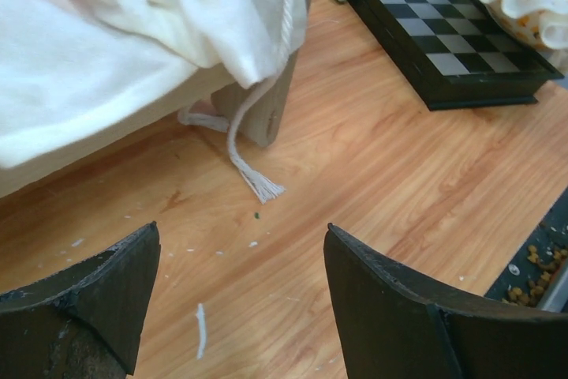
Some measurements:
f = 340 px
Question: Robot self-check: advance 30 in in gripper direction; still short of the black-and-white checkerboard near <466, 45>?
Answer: no

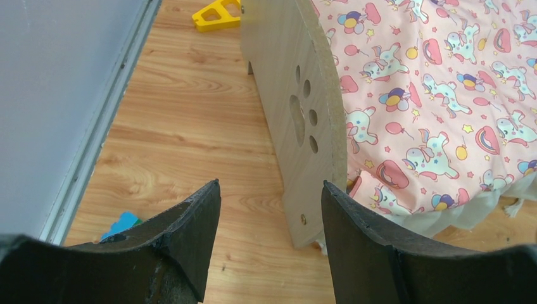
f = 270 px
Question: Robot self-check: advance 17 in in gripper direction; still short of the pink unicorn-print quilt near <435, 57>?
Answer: no

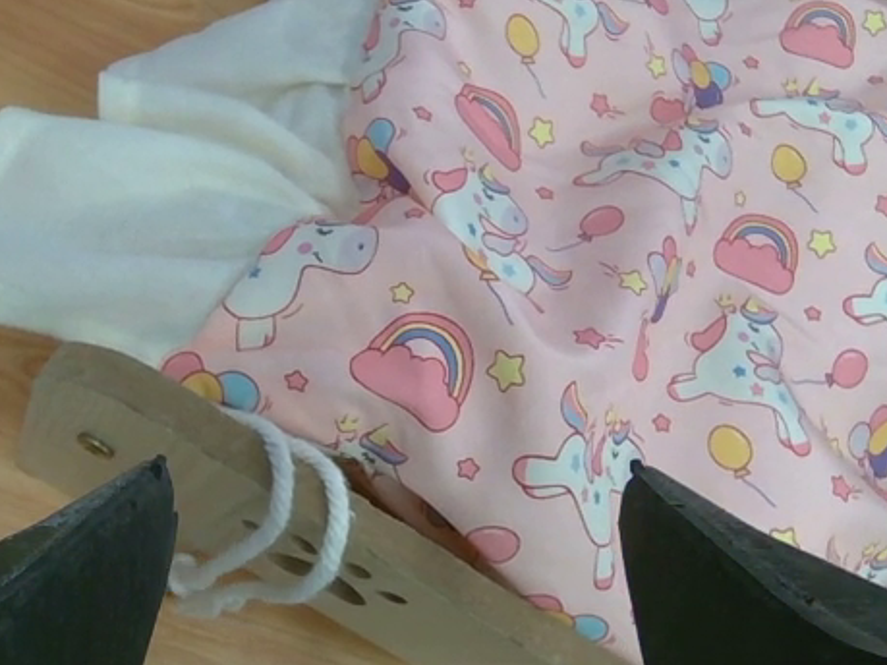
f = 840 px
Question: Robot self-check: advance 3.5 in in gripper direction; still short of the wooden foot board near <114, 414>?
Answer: no

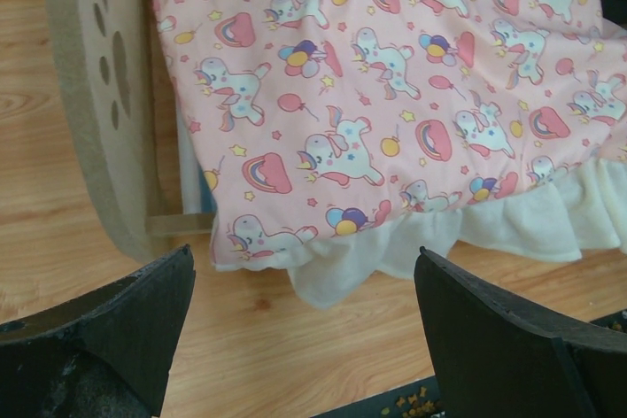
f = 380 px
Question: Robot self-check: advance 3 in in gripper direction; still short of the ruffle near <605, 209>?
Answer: yes

